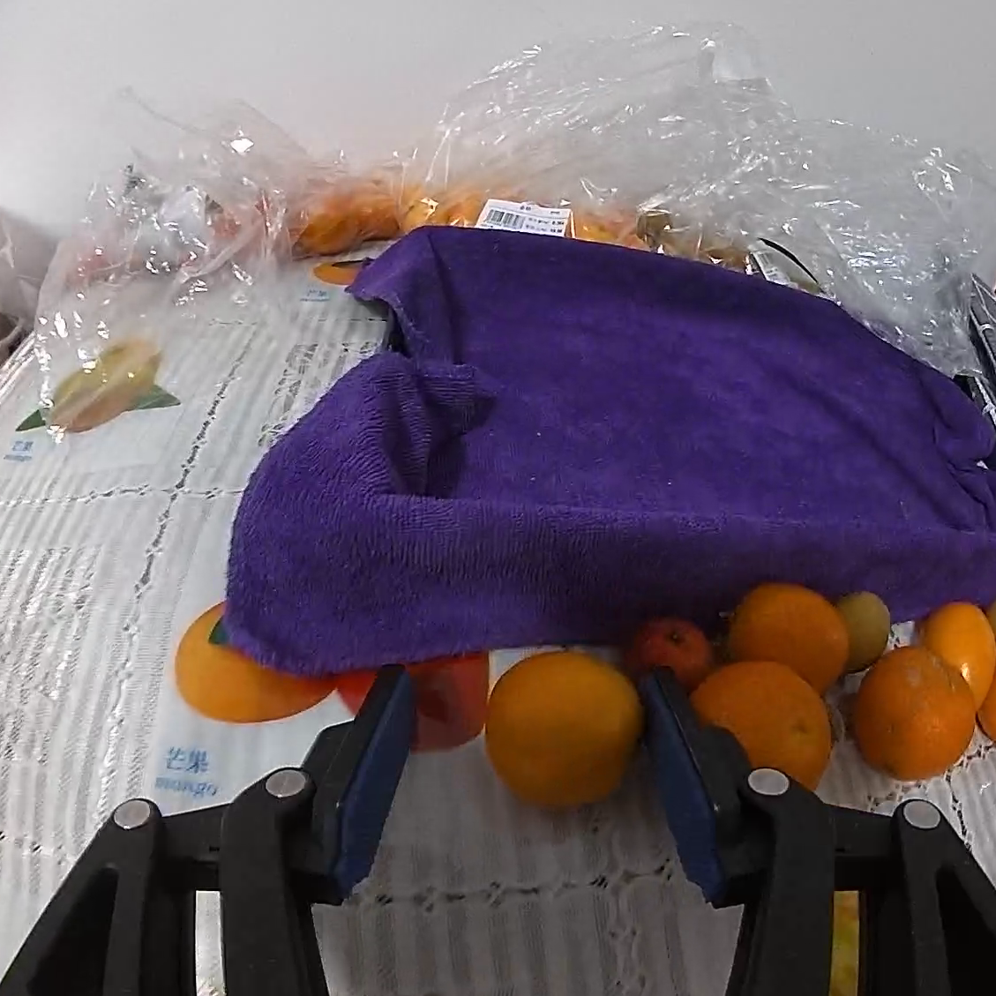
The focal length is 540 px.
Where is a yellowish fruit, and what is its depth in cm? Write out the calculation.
Pixel: (564, 714)
Opposite edges: (489, 705), (633, 753)
Apparent size = √((633 − 489)² + (753 − 705)²) = 152 px
True size ≈ 3.2 cm
Distance = focal length × true size / apparent size = 540 × 3.2 / 152 = 11.4 cm
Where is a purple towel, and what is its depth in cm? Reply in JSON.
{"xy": [598, 439], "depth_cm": 19.9}
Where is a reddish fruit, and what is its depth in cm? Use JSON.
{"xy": [667, 642], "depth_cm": 13.1}
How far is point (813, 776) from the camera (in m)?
0.10
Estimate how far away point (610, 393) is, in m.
0.22
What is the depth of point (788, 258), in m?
0.30
